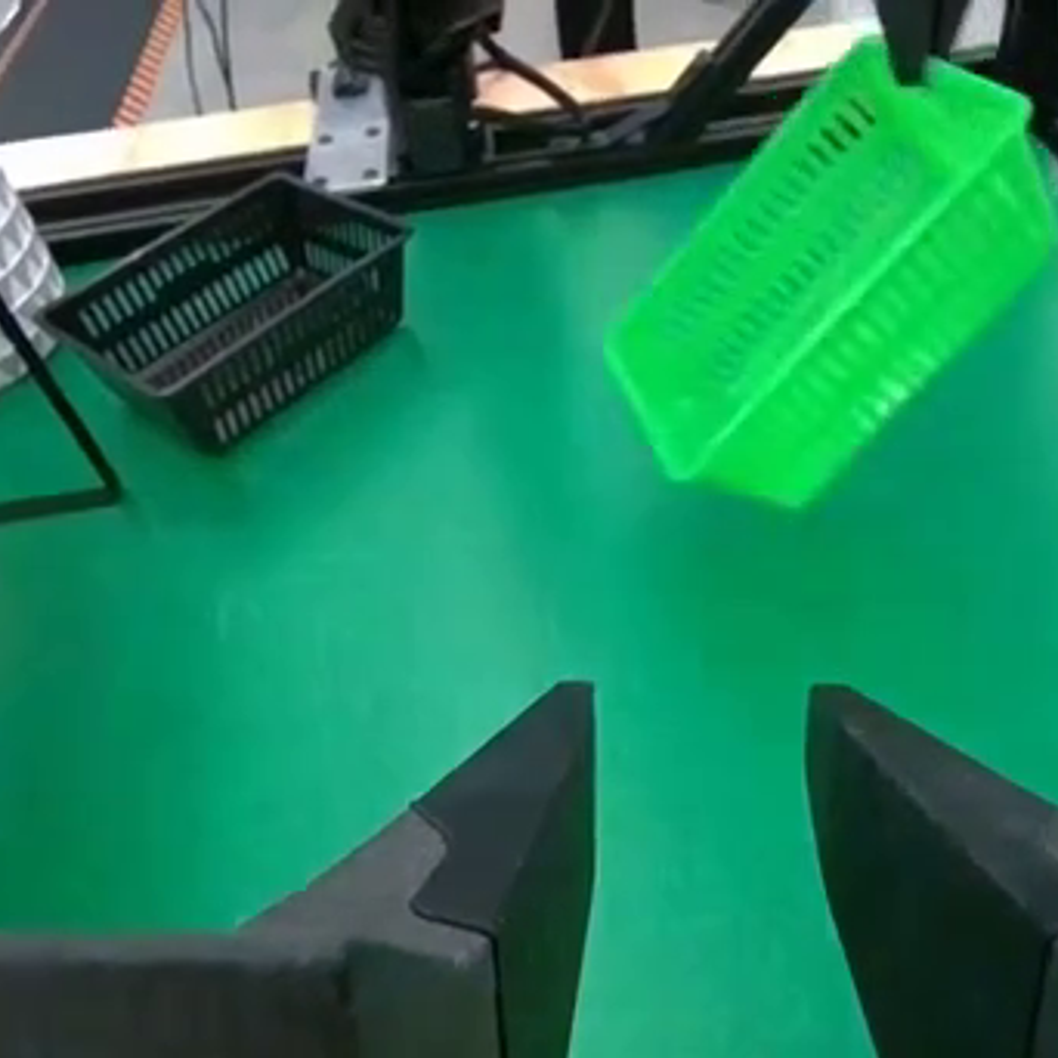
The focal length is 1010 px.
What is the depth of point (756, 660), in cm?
37.8
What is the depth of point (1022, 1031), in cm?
6.1
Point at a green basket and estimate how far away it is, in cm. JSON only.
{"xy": [867, 168], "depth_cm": 37.8}
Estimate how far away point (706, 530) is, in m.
0.422
